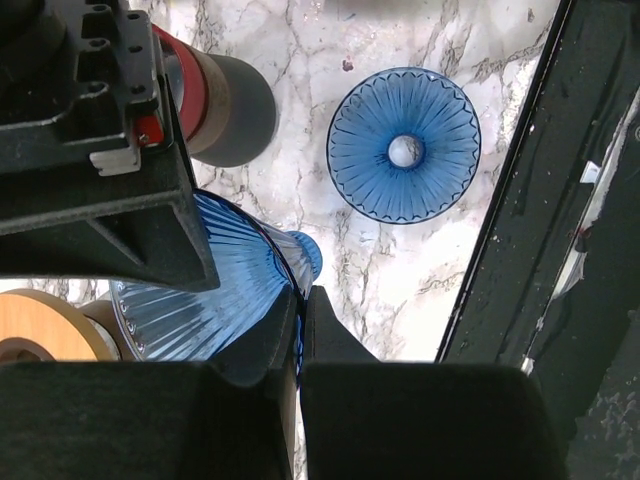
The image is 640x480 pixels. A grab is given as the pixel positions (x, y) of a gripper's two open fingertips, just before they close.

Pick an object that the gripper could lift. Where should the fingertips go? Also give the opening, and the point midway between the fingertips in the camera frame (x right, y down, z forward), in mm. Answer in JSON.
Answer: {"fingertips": [[377, 242], [395, 144]], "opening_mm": 70, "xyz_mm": [45, -36, 280]}

